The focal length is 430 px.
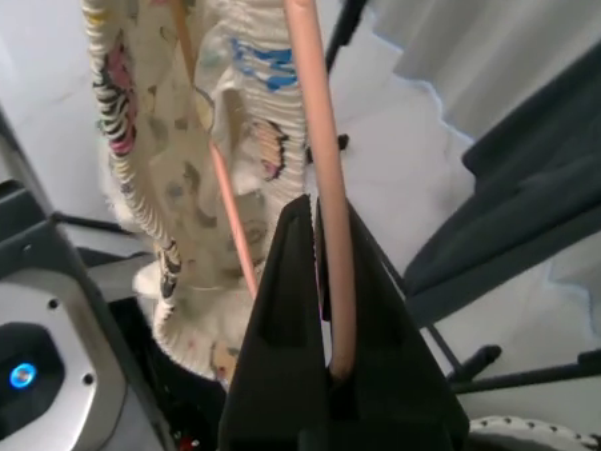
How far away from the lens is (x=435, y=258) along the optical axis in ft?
2.158

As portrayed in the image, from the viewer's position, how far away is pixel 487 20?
121.4 centimetres

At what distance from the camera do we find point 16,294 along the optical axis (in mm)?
297

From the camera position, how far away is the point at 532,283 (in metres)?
1.279

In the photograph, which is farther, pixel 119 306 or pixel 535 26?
pixel 535 26

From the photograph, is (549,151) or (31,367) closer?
(31,367)

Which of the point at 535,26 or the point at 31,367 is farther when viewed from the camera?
the point at 535,26

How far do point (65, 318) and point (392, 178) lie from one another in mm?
1120

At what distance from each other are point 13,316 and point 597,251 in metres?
1.345

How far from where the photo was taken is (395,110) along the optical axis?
1.419m

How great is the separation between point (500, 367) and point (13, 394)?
114.1 centimetres

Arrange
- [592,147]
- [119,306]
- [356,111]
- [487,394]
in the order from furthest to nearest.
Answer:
[356,111] → [487,394] → [119,306] → [592,147]

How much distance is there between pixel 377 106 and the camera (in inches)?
55.54

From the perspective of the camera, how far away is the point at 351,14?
78.0 cm

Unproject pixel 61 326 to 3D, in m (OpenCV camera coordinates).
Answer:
(-0.168, 0.071, 0.294)

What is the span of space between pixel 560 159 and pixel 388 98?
0.999 metres

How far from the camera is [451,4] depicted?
124.9 cm

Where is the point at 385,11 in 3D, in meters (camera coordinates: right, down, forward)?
(0.291, -0.730, 1.468)

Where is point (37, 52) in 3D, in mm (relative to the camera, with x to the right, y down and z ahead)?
(-736, -485, 1156)

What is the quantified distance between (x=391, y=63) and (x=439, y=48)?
0.179m

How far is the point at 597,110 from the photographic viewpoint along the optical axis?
0.488m

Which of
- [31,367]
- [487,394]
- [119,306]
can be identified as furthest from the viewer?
[487,394]

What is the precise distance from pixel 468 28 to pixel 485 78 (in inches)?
6.21
